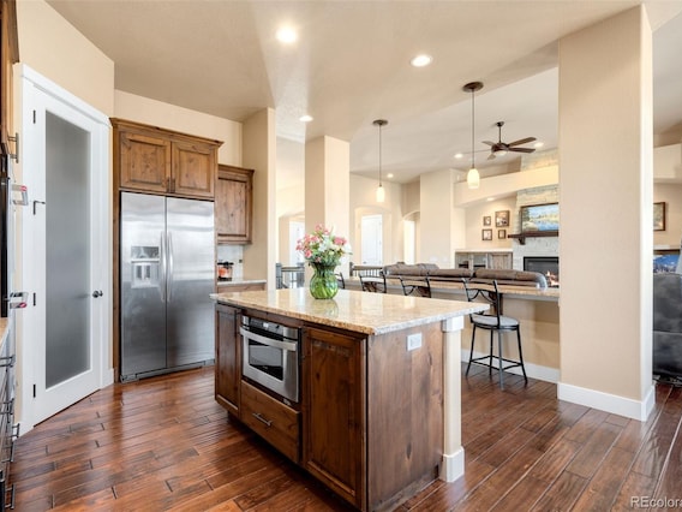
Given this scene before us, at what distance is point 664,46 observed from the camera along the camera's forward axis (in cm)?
370

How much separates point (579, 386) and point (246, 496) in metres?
2.76

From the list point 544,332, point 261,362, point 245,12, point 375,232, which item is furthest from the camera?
point 375,232

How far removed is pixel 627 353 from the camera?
2845 millimetres

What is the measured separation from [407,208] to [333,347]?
896cm

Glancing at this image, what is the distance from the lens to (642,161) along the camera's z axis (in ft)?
9.17

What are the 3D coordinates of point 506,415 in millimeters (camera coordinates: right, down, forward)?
(1270, 1233, 2839)

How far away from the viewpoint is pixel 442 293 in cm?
429

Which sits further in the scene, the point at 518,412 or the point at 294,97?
the point at 294,97

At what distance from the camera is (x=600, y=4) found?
2741 millimetres

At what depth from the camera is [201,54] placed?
3295 millimetres

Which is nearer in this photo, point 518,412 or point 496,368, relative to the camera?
point 518,412

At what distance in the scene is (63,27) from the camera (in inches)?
110

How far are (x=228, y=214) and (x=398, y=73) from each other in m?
2.56

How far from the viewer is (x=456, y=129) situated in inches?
242

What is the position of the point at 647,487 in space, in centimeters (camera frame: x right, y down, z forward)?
(161, 122, 197)

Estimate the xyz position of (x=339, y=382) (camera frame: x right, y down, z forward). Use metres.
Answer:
(-0.01, 0.61, 1.73)

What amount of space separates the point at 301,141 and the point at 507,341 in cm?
419

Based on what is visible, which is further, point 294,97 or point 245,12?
point 294,97

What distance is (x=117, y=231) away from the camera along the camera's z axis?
3.39 meters

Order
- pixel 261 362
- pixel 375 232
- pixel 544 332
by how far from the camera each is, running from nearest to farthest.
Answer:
pixel 261 362 → pixel 544 332 → pixel 375 232

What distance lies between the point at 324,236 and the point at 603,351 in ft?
7.90

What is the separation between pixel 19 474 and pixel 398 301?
2.45 meters
